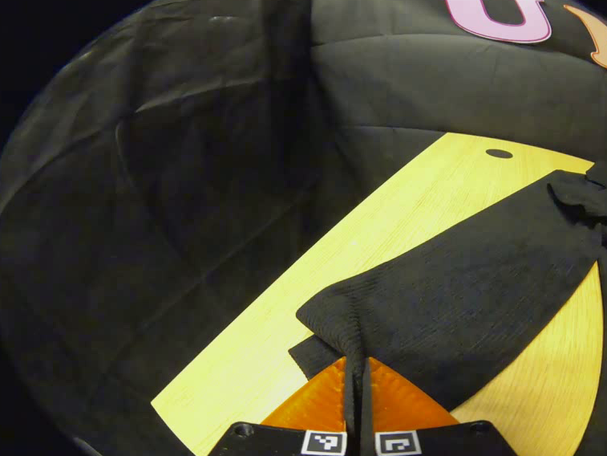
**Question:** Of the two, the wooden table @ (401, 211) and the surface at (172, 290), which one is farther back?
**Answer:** The surface at (172, 290).

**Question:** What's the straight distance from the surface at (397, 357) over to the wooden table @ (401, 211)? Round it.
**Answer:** ~0.20 m.

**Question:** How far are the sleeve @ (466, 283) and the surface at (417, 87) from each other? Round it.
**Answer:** ~0.60 m.

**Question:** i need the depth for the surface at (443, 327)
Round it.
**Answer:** ~0.15 m.

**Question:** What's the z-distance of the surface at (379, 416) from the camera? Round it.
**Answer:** ~0.07 m.

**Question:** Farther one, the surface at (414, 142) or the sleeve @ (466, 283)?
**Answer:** The surface at (414, 142).

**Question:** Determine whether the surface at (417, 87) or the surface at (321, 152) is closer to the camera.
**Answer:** The surface at (417, 87).

